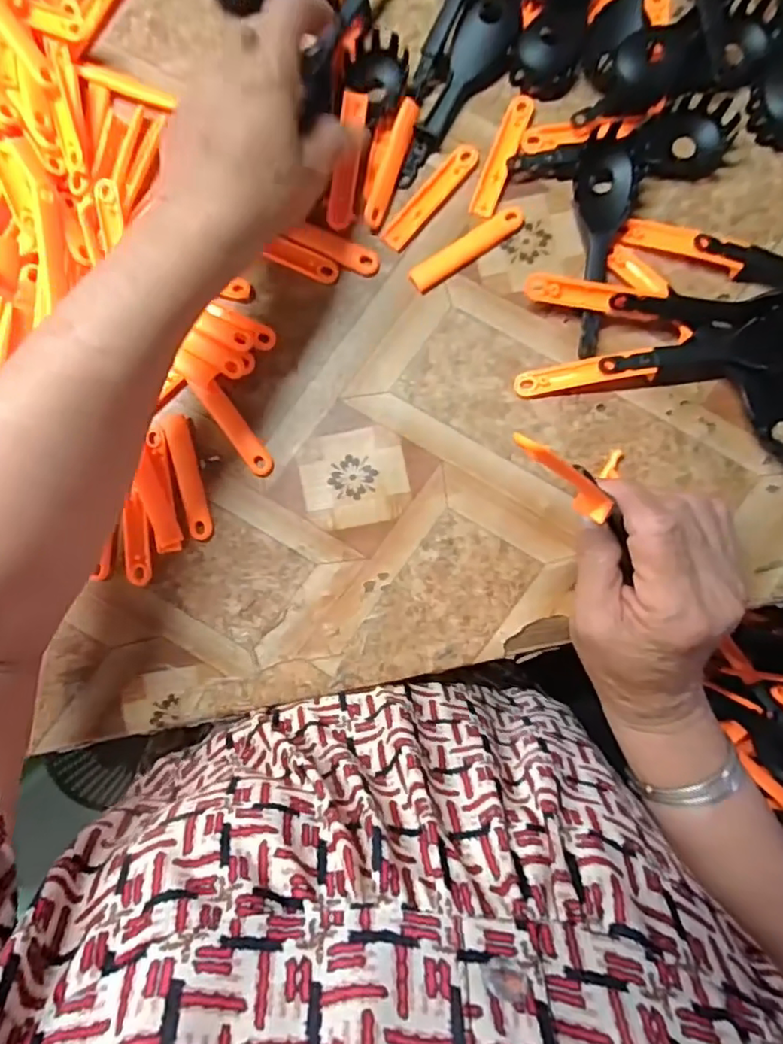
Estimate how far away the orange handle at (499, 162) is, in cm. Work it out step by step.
Edge pixels: (525, 95), (477, 218)
True size ≈ 7.9 cm
Size in pixels = √((525 - 477)² + (218 - 95)²) = 132 px
Focal length ≈ 590 px
Distance = focal length · true size / size in pixels = 590 · 7.9 / 132 = 35.3 cm
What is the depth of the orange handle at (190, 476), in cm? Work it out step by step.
Edge pixels: (171, 413), (206, 540)
True size ≈ 7.9 cm
Size in pixels = √((206 - 171)² + (540 - 413)²) = 132 px
Distance = focal length · true size / size in pixels = 590 · 7.9 / 132 = 35.3 cm
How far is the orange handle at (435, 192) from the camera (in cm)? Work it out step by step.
Edge pixels: (473, 147), (387, 246)
True size ≈ 7.9 cm
Size in pixels = √((473 - 387)² + (246 - 147)²) = 131 px
Distance = focal length · true size / size in pixels = 590 · 7.9 / 131 = 35.6 cm
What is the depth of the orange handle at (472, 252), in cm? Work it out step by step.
Edge pixels: (412, 285), (522, 212)
True size ≈ 7.9 cm
Size in pixels = √((522 - 412)² + (285 - 212)²) = 132 px
Distance = focal length · true size / size in pixels = 590 · 7.9 / 132 = 35.3 cm
